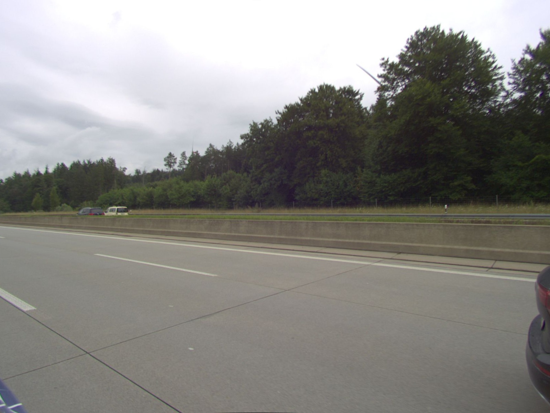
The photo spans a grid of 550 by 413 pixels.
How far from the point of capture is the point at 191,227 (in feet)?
57.0

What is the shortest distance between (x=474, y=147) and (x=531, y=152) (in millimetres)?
5572

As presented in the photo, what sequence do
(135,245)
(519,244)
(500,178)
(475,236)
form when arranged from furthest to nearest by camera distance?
(500,178) → (135,245) → (475,236) → (519,244)

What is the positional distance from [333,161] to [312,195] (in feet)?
20.4

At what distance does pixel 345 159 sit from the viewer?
55556 millimetres

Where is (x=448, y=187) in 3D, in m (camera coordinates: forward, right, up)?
(43.25, 21.31, 2.28)

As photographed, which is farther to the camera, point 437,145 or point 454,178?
point 454,178

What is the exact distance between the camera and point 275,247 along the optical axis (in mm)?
13153

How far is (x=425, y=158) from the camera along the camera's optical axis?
4630 centimetres

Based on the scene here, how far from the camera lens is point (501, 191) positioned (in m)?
39.7

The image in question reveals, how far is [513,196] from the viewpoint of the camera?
3799cm

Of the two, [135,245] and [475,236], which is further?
[135,245]

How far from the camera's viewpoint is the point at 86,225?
25348 mm

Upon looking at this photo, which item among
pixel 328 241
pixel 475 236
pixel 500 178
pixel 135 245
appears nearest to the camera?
pixel 475 236

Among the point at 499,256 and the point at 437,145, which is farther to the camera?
the point at 437,145

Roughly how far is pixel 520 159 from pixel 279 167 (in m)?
35.4

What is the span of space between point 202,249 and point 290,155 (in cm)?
4807

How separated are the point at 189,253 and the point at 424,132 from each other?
36864mm

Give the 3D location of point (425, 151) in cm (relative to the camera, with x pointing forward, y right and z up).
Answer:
(4146, 1771, 633)

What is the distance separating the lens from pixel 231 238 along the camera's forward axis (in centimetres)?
1545

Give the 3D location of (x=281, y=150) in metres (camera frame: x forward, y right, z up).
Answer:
(61.76, 1.13, 9.80)

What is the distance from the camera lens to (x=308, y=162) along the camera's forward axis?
5568 cm

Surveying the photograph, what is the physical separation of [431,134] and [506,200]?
470 inches
